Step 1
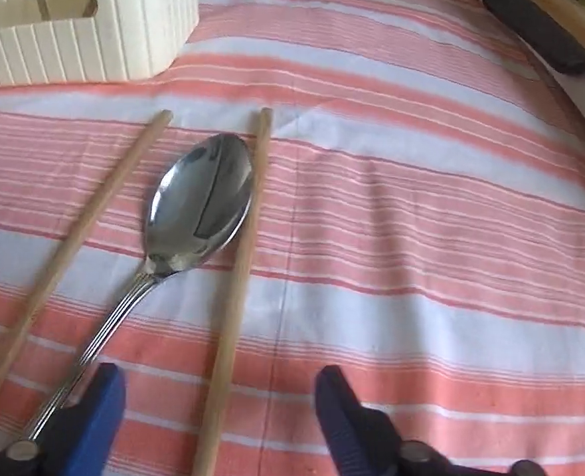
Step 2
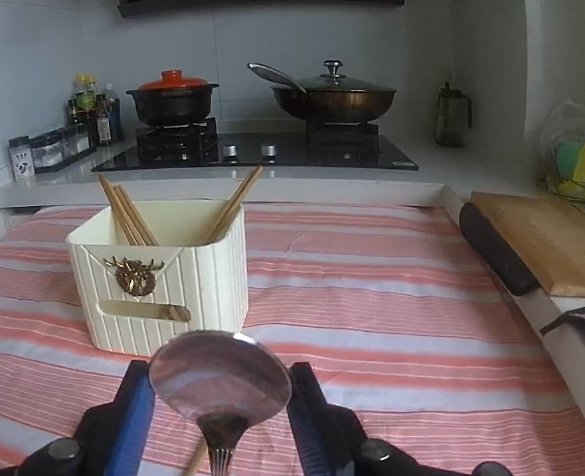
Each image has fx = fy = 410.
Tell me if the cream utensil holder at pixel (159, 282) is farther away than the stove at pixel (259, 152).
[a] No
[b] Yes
[a] No
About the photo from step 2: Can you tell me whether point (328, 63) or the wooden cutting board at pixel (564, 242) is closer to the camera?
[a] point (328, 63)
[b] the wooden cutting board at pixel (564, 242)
[b] the wooden cutting board at pixel (564, 242)
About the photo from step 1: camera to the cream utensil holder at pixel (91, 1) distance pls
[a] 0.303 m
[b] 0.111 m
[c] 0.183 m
[c] 0.183 m
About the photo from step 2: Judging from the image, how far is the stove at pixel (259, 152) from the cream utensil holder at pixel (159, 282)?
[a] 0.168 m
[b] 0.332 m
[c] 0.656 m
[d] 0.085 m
[c] 0.656 m
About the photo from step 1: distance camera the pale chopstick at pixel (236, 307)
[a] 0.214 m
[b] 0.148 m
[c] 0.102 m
[b] 0.148 m
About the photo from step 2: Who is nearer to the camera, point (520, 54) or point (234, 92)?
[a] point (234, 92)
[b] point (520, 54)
[b] point (520, 54)
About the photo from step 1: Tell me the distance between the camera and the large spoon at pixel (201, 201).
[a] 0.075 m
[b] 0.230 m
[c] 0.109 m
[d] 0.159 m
[d] 0.159 m
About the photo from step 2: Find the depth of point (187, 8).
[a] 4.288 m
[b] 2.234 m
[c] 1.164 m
[c] 1.164 m
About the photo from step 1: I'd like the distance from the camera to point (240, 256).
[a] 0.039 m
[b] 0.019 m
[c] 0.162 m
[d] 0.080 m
[c] 0.162 m
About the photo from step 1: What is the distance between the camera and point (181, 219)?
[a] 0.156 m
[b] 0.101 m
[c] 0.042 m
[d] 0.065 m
[a] 0.156 m
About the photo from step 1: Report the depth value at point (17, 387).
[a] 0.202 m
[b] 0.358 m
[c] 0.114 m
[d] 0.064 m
[c] 0.114 m
